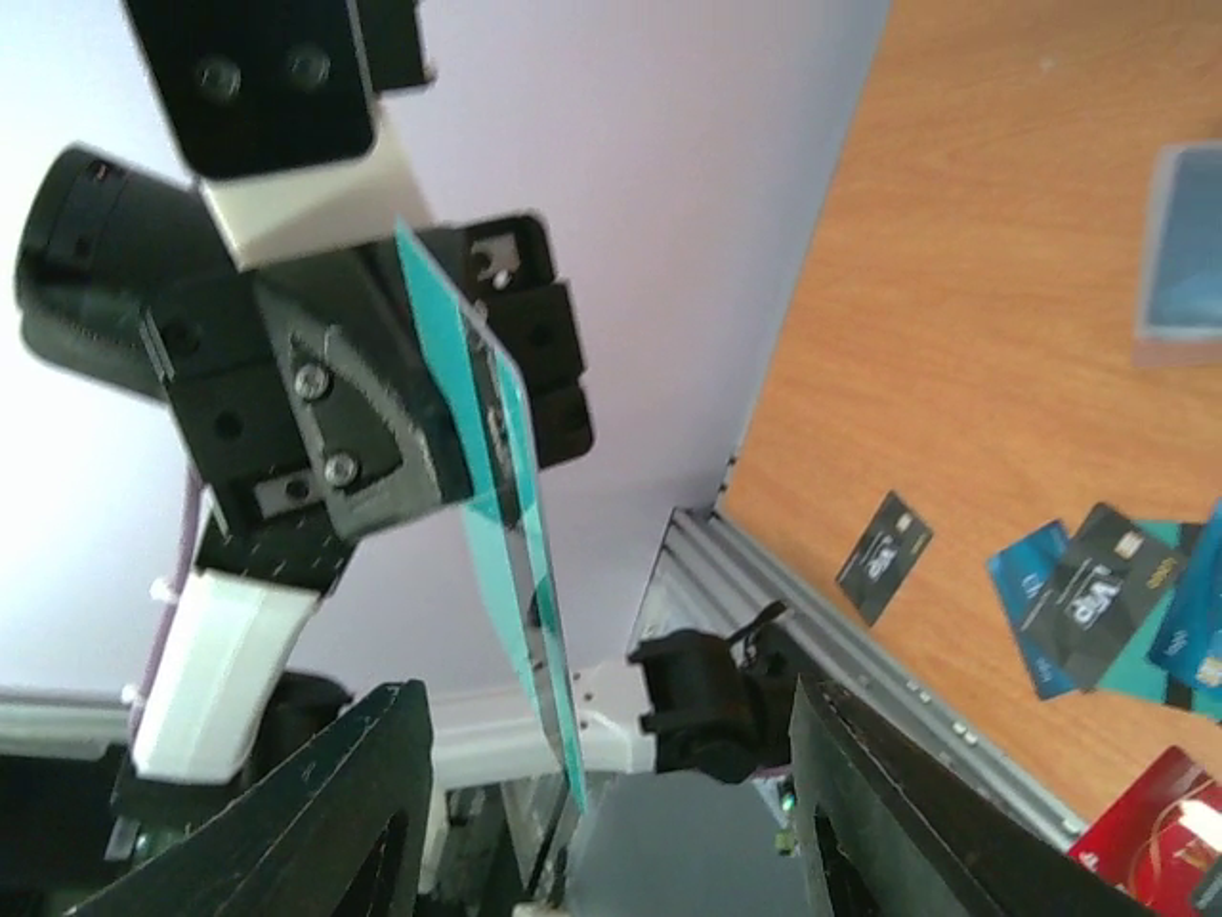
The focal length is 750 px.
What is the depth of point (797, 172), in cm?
74.1
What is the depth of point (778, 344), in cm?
70.7
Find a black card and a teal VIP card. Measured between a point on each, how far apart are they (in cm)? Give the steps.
Black card: at (884, 554), depth ≈ 52.6 cm
Teal VIP card: at (478, 377), depth ≈ 9.9 cm
Offset in the image plane ≈ 22.8 cm
Depth offset = 52.6 − 9.9 = 42.7 cm
Total distance = √(offset in the image plane² + depth offset²) = √(22.8² + 42.7²) = 48.4 cm
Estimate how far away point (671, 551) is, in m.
0.815
